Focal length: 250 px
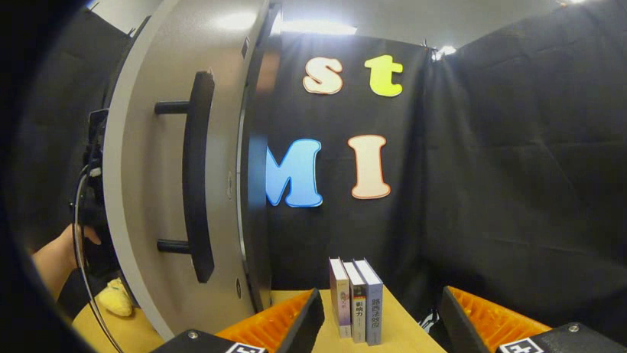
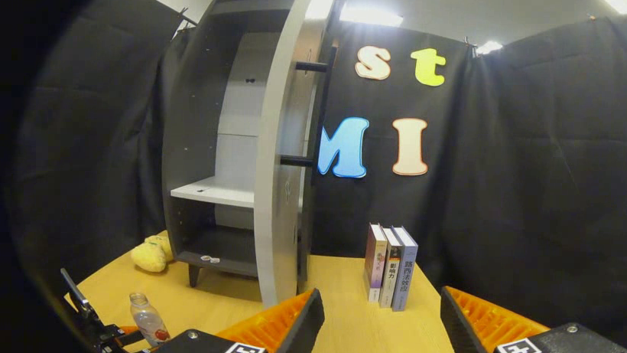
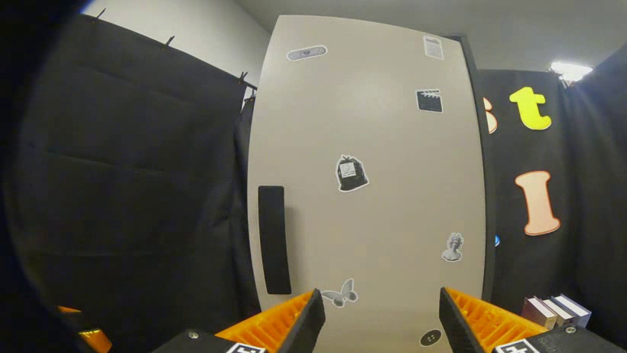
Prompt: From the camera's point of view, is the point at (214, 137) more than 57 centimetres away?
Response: yes

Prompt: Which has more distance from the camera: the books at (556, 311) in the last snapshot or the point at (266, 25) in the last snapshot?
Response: point at (266, 25) in the last snapshot

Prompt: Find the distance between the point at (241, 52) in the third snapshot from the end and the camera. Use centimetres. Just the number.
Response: 37.2

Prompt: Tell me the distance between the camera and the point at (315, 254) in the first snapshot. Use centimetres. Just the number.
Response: 100.3

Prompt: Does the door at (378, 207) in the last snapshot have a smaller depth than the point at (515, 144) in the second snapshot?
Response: yes

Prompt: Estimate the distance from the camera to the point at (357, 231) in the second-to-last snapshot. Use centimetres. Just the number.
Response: 108.7

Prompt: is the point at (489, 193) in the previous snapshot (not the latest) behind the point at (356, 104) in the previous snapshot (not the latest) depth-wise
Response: no

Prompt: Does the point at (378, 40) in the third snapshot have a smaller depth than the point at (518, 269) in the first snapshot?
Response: yes

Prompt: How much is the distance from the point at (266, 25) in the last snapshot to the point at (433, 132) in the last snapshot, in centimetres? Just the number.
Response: 276.7

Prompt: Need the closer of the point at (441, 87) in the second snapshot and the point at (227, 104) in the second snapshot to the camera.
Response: point at (227, 104) in the second snapshot

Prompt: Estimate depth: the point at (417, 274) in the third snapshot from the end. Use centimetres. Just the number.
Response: 96.8

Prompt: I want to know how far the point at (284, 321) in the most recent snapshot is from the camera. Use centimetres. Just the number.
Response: 11.0

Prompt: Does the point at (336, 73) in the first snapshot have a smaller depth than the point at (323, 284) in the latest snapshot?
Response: no

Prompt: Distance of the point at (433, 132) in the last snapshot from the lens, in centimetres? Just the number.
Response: 35.7

